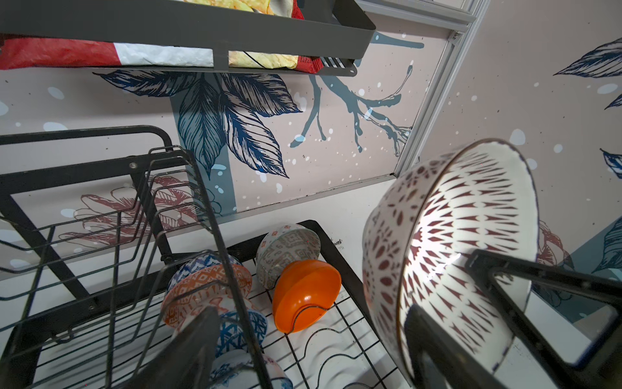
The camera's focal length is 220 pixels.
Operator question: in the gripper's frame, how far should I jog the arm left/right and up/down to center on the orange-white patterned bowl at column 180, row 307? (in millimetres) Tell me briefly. You'd move 156 millimetres to the left and 152 millimetres down.
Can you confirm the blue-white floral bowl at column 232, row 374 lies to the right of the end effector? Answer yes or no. No.
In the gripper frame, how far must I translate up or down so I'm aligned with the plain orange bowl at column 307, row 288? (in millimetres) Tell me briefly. Move the gripper 162 millimetres down.
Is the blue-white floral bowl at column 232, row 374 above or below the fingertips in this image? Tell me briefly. The blue-white floral bowl at column 232, row 374 appears below the fingertips in the image.
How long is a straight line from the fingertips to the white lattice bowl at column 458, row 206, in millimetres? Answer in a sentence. The white lattice bowl at column 458, row 206 sits 120 millimetres from the gripper's fingertips.
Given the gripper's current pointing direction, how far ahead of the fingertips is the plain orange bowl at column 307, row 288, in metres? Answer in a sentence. Along the gripper's pointing direction, the plain orange bowl at column 307, row 288 lies ahead of the fingertips by 0.152 metres.
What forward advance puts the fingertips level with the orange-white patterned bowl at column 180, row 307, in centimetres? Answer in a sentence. The remaining forward travel before the fingers are even with the orange-white patterned bowl at column 180, row 307 is 11.9 centimetres.
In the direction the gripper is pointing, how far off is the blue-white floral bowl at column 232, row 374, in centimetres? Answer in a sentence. Projected onto the approach axis, the distance from the fingertips to the blue-white floral bowl at column 232, row 374 comes to 4.8 centimetres.
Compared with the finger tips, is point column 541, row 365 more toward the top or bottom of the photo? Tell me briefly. Point column 541, row 365 is closer to the bottom edge than the finger tips.
